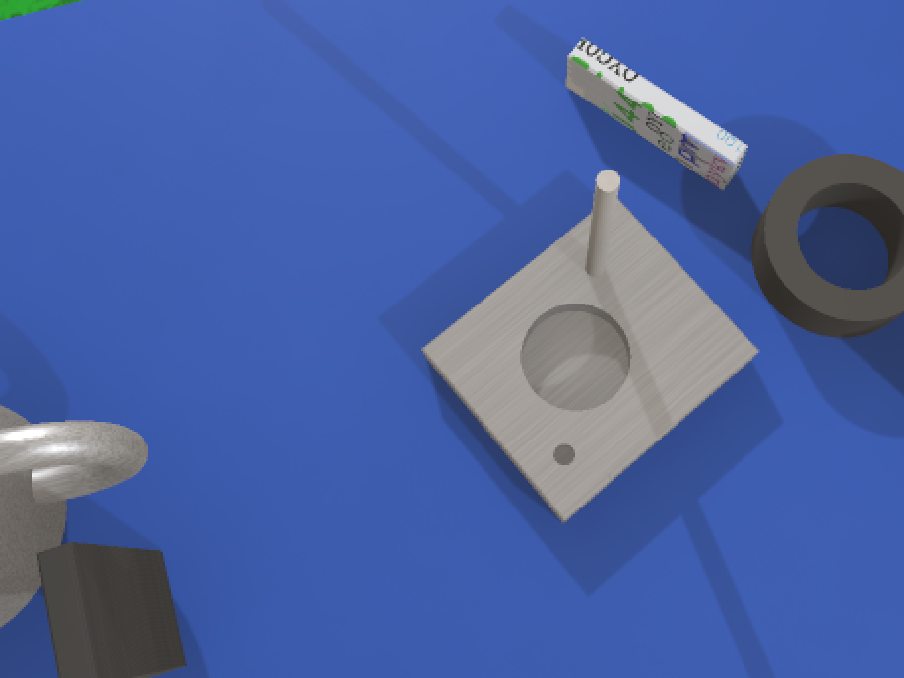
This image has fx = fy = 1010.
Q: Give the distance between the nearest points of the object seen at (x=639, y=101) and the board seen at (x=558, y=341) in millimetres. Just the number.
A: 25
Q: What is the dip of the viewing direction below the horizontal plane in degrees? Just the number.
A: 75
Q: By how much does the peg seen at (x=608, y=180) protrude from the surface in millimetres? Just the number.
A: 65
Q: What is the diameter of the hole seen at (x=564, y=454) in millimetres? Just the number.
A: 6
